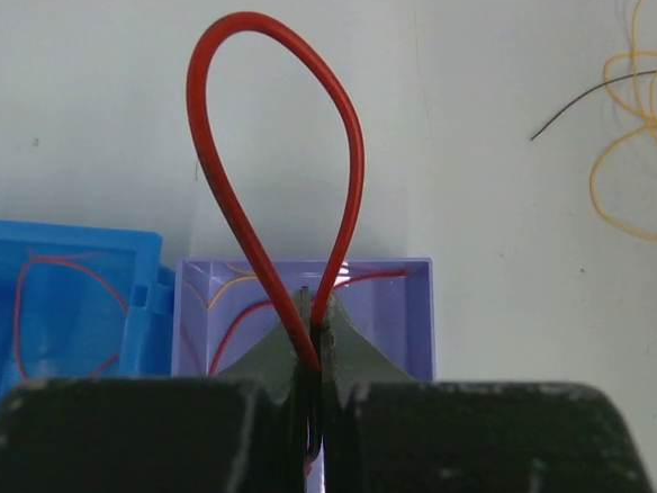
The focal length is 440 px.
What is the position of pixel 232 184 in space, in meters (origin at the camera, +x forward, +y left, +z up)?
(0.369, 0.081, 0.052)

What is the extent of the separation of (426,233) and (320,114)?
13.9 centimetres

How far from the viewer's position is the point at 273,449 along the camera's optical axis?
53mm

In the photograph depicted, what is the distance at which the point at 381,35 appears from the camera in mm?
404

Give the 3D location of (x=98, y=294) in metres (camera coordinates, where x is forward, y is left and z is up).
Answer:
(0.342, 0.182, -0.038)

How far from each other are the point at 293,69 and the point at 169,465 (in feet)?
1.32

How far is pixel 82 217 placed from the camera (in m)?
0.35

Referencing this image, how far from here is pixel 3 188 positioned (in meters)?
0.36

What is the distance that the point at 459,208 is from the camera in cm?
37.7

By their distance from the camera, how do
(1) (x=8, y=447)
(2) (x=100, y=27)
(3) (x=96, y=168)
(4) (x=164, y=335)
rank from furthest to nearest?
1. (2) (x=100, y=27)
2. (3) (x=96, y=168)
3. (4) (x=164, y=335)
4. (1) (x=8, y=447)

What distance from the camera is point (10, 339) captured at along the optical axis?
1.080 ft

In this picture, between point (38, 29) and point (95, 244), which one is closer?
point (95, 244)

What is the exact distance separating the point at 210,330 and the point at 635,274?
1.173 ft

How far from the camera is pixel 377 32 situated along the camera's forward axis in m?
0.41

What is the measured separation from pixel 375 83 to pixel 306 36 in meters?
0.08

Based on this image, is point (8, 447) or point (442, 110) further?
point (442, 110)

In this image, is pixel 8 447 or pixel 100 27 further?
pixel 100 27

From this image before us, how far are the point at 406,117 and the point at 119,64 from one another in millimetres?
258

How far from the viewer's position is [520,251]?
1.223ft

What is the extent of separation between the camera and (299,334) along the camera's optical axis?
0.10 meters

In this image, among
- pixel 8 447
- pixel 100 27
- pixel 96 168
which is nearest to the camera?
pixel 8 447

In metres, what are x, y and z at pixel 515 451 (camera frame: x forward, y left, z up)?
(0.031, -0.013, -0.015)

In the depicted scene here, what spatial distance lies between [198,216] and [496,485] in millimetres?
355
